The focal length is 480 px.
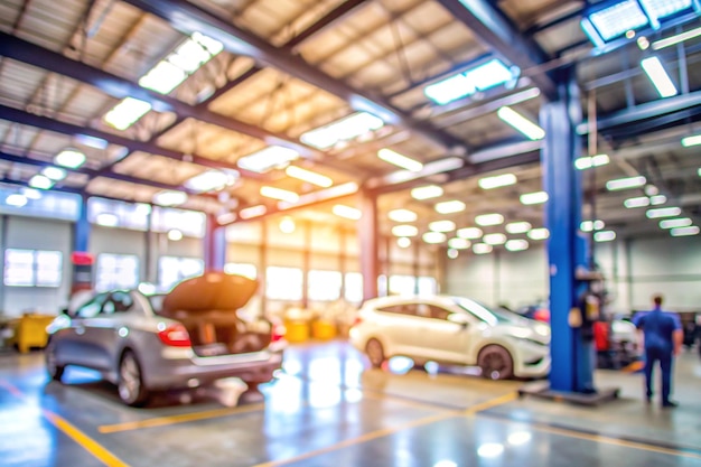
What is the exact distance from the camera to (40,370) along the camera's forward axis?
8.41m

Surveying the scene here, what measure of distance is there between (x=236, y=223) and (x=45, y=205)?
5.52 metres

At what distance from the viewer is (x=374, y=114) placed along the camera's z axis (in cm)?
776

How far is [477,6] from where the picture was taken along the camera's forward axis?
16.5 feet

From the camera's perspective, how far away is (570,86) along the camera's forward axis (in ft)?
21.6

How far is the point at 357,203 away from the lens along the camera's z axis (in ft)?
39.2

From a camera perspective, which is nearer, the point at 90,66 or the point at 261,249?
the point at 90,66

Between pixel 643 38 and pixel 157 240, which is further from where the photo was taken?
pixel 157 240

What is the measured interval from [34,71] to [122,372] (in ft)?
17.2

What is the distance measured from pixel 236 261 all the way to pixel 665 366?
48.0 ft

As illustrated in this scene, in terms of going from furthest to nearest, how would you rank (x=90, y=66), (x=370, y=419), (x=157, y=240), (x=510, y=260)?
(x=510, y=260) → (x=157, y=240) → (x=90, y=66) → (x=370, y=419)

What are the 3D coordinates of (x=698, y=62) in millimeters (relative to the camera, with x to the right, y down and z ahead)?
(4943, -2436, 6773)

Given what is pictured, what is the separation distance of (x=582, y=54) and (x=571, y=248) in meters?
2.43

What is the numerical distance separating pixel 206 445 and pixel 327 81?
4881mm

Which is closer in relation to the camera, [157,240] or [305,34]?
[305,34]

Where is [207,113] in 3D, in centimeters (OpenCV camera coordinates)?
(-238, -199, 793)

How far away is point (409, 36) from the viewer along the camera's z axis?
6367mm

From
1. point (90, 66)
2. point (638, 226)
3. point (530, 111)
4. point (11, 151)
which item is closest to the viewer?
point (90, 66)

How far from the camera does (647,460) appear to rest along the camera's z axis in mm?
3914

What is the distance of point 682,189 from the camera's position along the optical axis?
45.8 feet

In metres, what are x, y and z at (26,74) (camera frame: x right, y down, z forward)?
(-5.25, -2.58, 7.72)

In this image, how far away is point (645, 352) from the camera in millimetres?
6066

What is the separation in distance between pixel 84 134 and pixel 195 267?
9.23 m
